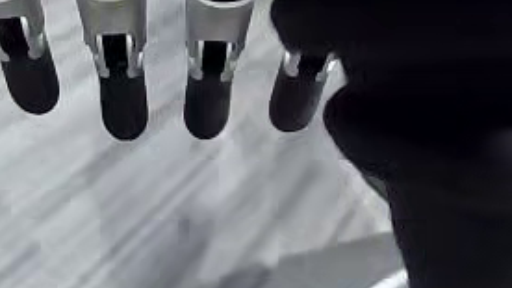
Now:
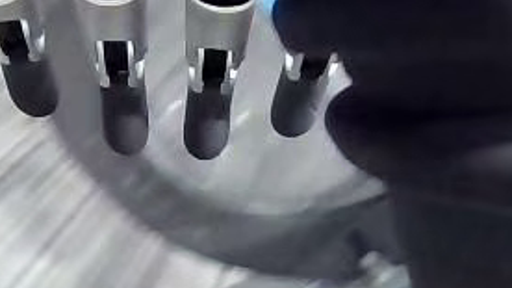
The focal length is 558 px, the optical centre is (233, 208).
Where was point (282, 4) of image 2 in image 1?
on the gripper
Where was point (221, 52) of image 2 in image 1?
on the gripper
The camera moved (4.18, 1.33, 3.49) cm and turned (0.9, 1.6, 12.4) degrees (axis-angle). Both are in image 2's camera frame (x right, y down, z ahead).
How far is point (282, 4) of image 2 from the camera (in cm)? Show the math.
Same point in image 1: it moves with the camera, so can't triangulate
Depth ≈ 6.6 cm
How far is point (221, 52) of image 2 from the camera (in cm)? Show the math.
Same point in image 1: it moves with the camera, so can't triangulate
Depth ≈ 15.1 cm
